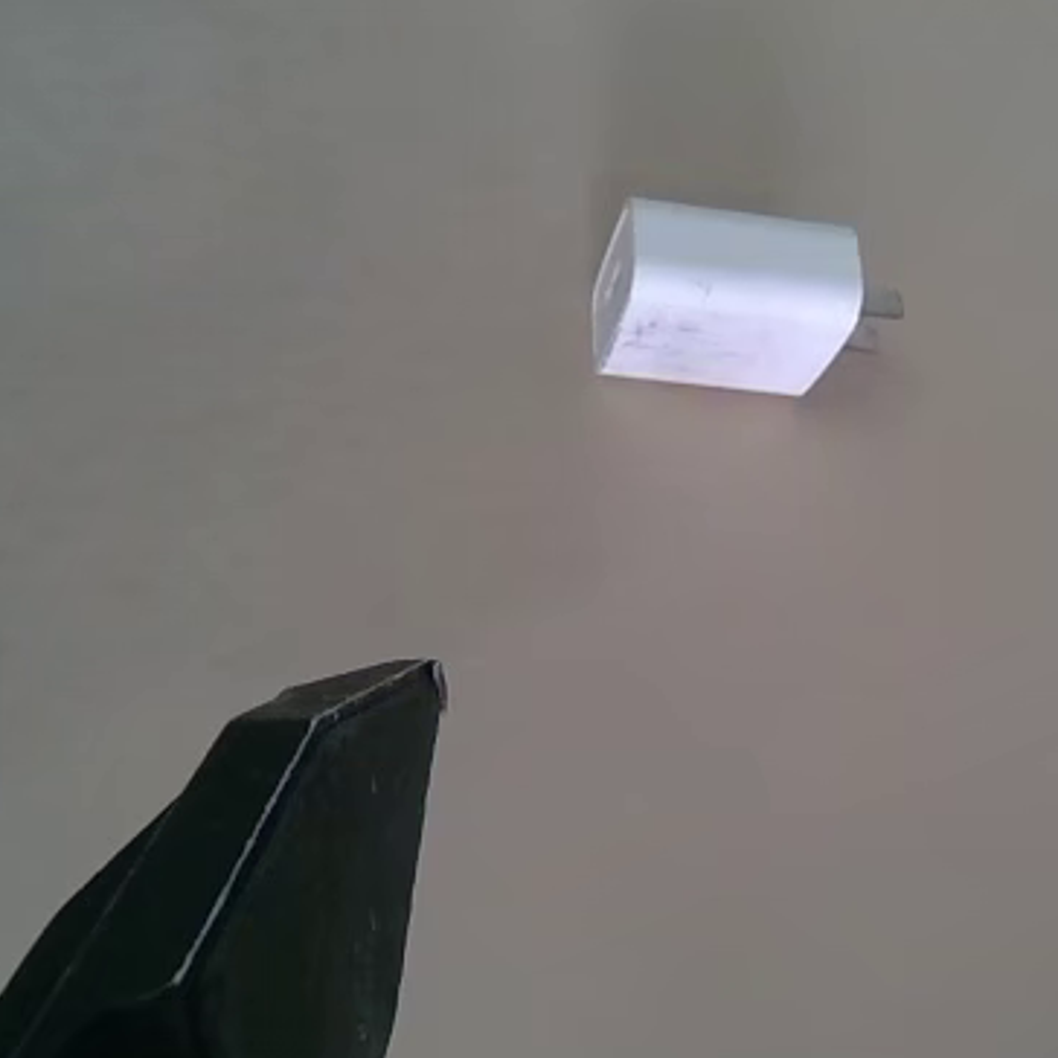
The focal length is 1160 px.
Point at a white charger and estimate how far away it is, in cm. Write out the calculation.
Location: (713, 297)
Opposite edges: (739, 387), (757, 216)
Apparent size = √((757 − 739)² + (387 − 216)²) = 172 px
Actual size ≈ 3.6 cm
Distance = focal length × actual size ÷ apparent size = 1160 × 3.6 ÷ 172 = 24.3 cm
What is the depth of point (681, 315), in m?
0.227
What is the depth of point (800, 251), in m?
0.232
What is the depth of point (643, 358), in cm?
23.9
